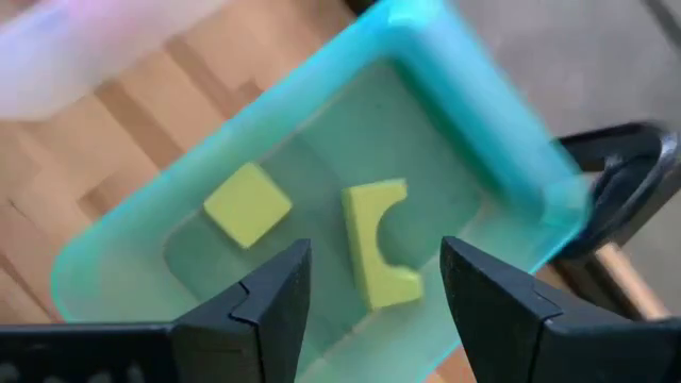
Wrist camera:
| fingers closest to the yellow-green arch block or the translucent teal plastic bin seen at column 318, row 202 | The yellow-green arch block. |
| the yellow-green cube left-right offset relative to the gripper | Left: 0.057 meters. |
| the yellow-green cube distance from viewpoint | 0.161 meters. |
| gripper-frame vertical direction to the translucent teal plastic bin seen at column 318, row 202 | Down. |
